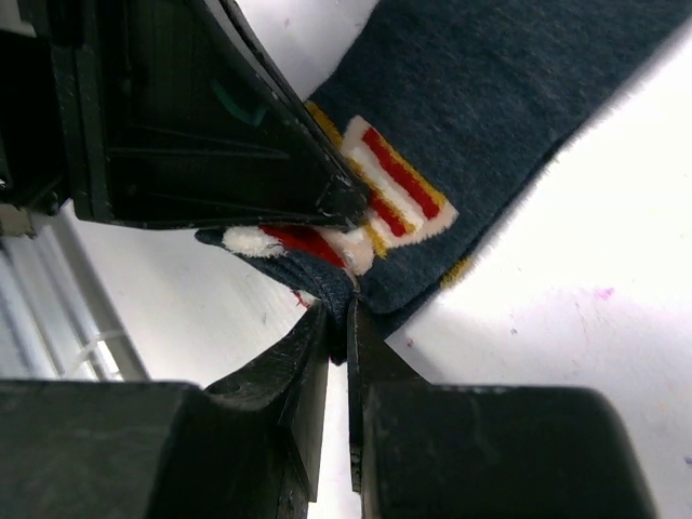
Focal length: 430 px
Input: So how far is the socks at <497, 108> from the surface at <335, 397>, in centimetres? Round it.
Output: Roughly 12 cm.
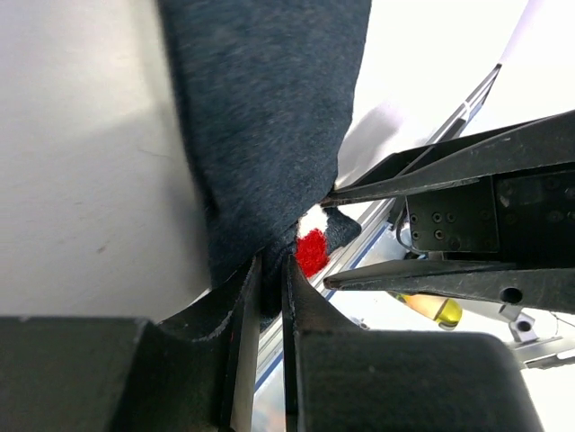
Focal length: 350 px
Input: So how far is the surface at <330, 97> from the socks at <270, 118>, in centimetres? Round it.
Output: Roughly 3 cm.
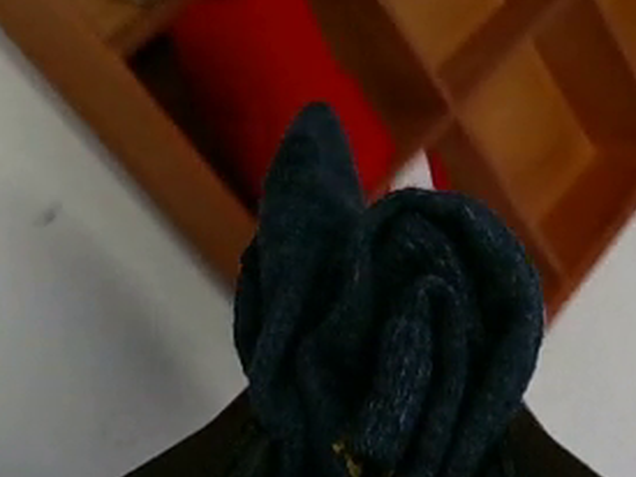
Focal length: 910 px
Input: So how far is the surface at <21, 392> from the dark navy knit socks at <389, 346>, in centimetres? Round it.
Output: Roughly 21 cm.
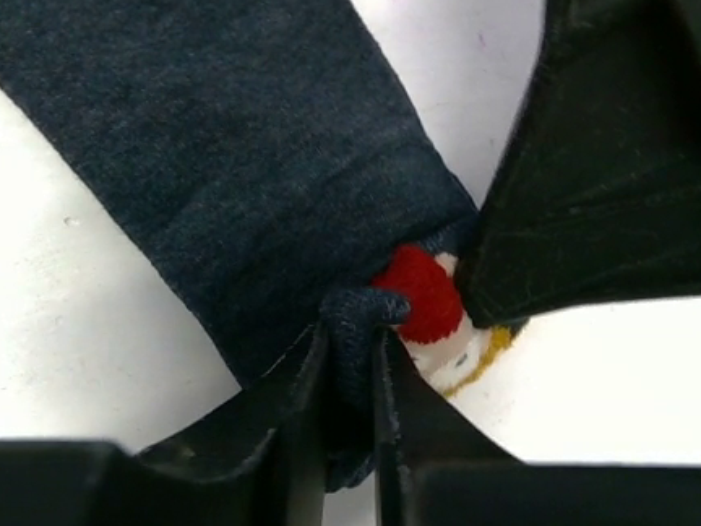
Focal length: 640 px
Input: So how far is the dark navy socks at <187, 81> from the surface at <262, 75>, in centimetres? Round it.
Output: Roughly 2 cm.
